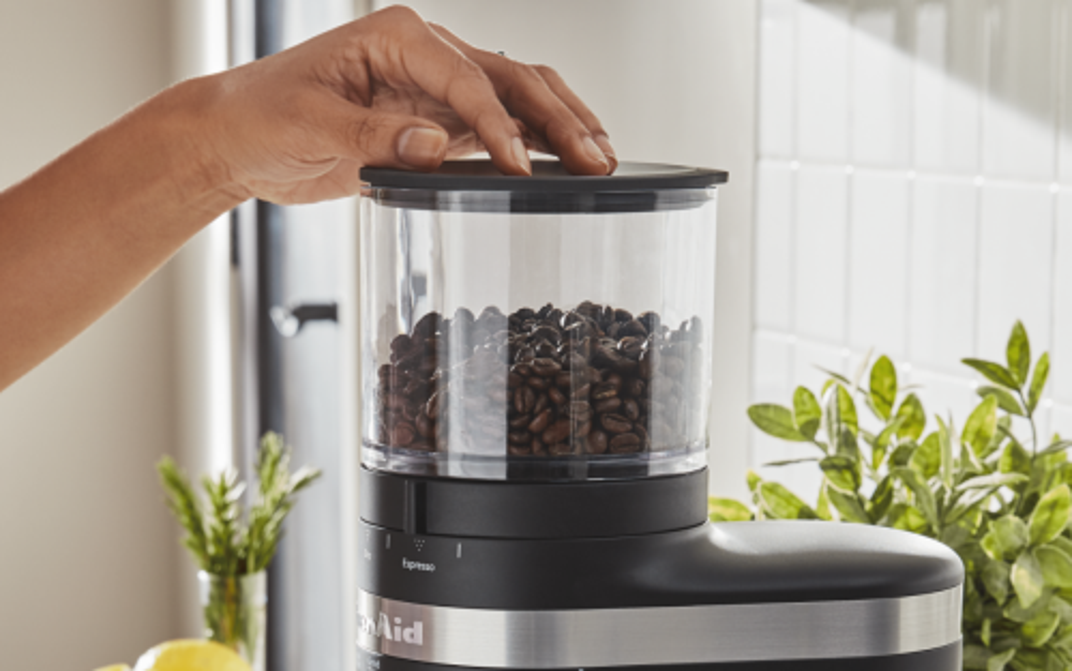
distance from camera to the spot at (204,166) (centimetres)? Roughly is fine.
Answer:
79 centimetres
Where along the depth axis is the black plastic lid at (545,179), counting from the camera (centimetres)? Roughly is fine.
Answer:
66 centimetres
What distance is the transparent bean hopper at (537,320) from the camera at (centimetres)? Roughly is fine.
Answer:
69 centimetres
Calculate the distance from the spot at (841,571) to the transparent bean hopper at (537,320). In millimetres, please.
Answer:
145 millimetres
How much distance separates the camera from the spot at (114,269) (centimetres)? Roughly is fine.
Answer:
84 centimetres
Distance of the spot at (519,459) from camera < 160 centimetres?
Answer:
yes
